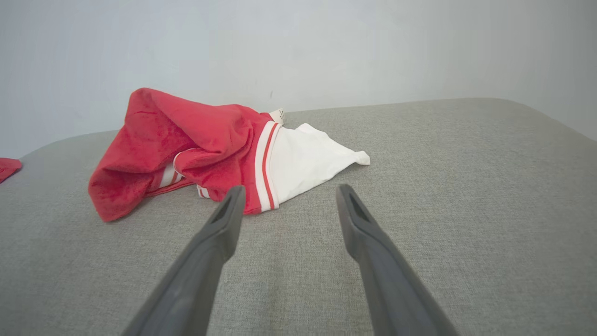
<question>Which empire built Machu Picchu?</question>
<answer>The Inca Empire</answer>
<question>Note to self: check how much farther the point at (x=347, y=33) is from the camera than the spot at (x=210, y=150). Use cm.</question>
<answer>Approximately 29.2 centimeters</answer>
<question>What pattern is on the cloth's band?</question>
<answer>Stripes</answer>
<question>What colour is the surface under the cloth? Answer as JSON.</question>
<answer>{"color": "grey"}</answer>
<question>What's the spatial distance between the point at (x=392, y=304) and the point at (x=481, y=100) in cm?</question>
<answer>Approximately 50.1 centimeters</answer>
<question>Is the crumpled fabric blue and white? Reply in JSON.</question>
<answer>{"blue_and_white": false, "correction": "The crumpled fabric is red and white."}</answer>
<question>Looking at this photo, what's the depth of the point at (x=395, y=298) in cm?</question>
<answer>Approximately 6.2 centimeters</answer>
